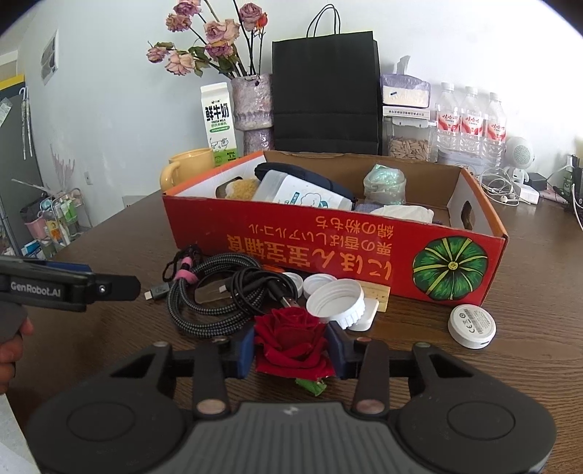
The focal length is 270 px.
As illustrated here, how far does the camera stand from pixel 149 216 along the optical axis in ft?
1.421

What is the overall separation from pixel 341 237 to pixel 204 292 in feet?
0.414

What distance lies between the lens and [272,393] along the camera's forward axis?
0.151 meters

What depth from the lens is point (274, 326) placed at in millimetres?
135

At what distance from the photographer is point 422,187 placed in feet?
1.173

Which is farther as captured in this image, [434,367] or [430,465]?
[434,367]

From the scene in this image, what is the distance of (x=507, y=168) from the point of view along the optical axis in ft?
1.594

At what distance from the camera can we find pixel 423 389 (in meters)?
0.062

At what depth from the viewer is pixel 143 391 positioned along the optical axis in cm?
5.6

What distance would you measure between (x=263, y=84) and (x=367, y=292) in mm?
599

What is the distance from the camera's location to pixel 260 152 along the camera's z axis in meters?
0.429

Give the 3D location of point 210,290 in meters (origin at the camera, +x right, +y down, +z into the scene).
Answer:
(-0.072, 0.024, 0.233)

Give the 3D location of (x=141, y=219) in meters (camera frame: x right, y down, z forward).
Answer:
(-0.266, -0.077, 0.424)

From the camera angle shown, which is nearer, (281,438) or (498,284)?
(281,438)

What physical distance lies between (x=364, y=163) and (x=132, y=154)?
1101 mm

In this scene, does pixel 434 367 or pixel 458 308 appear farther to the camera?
pixel 458 308

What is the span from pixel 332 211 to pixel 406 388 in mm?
131
